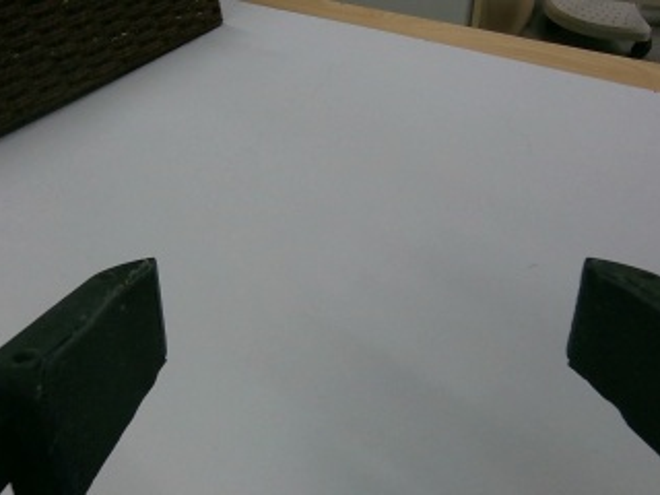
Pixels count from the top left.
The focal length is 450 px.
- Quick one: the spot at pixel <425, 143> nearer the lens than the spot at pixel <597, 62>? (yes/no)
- yes
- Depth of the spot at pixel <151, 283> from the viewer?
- The spot at pixel <151, 283> has a depth from the camera of 8.6 cm.
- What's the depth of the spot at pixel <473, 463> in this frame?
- The z-distance from the camera to the spot at pixel <473, 463> is 18.0 cm.
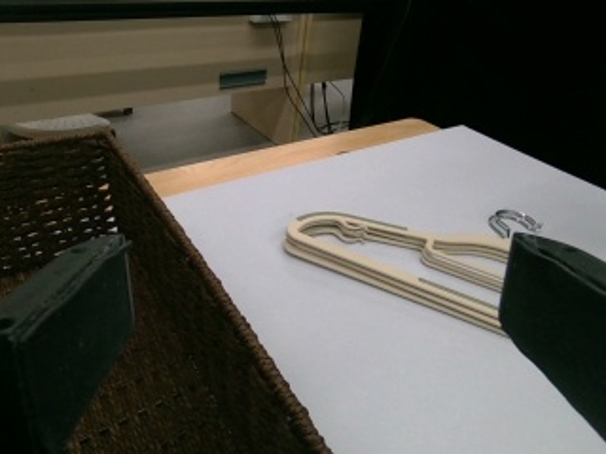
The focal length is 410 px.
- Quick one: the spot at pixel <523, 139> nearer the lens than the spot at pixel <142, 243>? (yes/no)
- no
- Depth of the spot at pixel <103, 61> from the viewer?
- The spot at pixel <103, 61> has a depth from the camera of 128.8 cm.
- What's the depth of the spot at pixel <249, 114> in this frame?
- The z-distance from the camera to the spot at pixel <249, 114> is 213.8 cm.
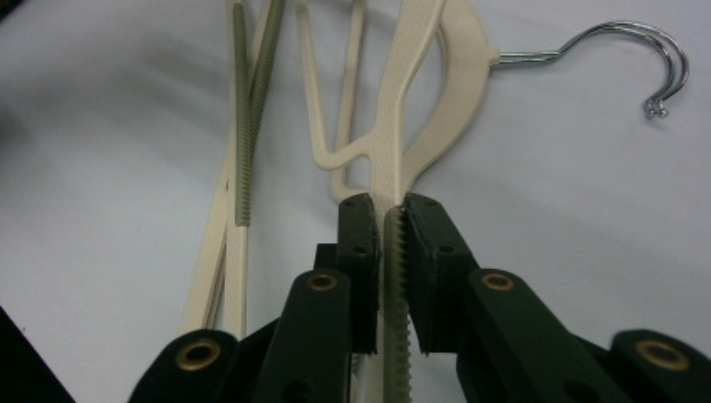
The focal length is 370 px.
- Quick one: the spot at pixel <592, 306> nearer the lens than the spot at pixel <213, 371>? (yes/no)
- no
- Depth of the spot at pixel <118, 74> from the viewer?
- The spot at pixel <118, 74> has a depth from the camera of 23.7 cm.
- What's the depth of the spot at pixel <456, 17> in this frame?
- The z-distance from the camera to the spot at pixel <456, 17> is 19.7 cm.
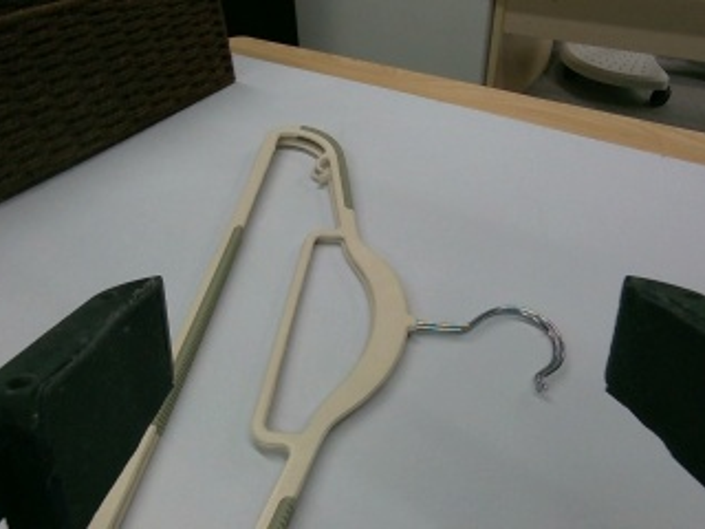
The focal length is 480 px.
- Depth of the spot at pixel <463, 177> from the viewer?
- The spot at pixel <463, 177> has a depth from the camera of 37.6 cm.
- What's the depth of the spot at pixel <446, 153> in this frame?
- The z-distance from the camera to the spot at pixel <446, 153> is 40.4 cm.
